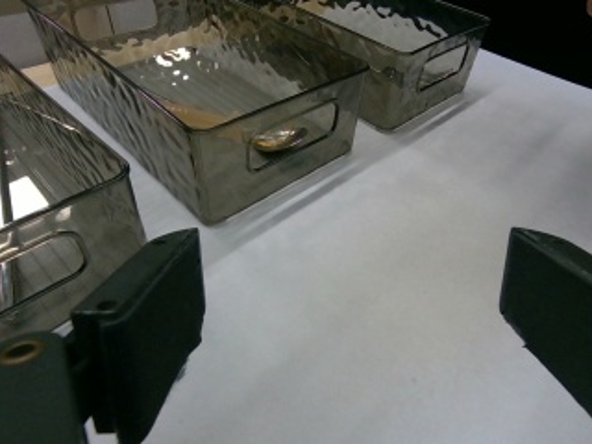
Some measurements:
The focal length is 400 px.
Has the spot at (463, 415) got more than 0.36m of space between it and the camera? No.
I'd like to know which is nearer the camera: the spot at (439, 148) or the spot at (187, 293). The spot at (187, 293).
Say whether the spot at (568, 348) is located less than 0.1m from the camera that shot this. Yes.
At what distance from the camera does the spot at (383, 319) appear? 0.232m.
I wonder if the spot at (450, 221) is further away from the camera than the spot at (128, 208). Yes.
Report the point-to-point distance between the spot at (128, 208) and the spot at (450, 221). 0.218m.
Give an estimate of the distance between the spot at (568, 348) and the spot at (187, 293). 0.078m.
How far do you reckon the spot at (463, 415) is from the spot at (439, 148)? 0.237m.
